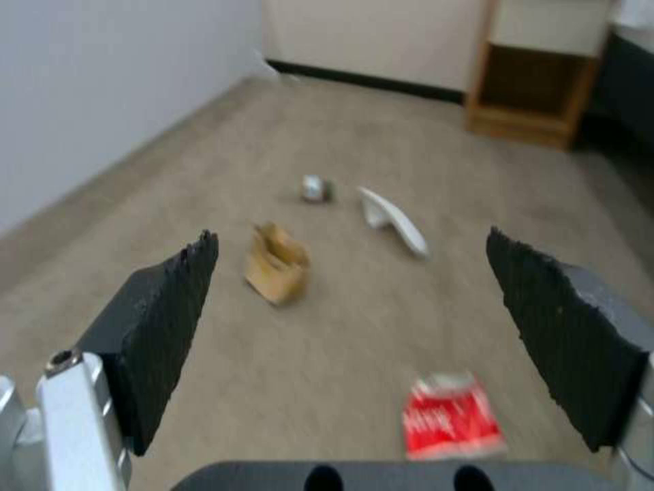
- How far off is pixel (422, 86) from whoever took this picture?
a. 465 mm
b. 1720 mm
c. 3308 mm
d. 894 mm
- b.
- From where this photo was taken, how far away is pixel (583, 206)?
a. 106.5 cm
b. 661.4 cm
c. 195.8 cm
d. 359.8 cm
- a.
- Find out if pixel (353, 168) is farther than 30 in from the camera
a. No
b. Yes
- b.
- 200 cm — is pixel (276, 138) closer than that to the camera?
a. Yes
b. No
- a.
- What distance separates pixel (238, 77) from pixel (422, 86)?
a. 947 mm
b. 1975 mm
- a.
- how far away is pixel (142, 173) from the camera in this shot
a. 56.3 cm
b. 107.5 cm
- b.
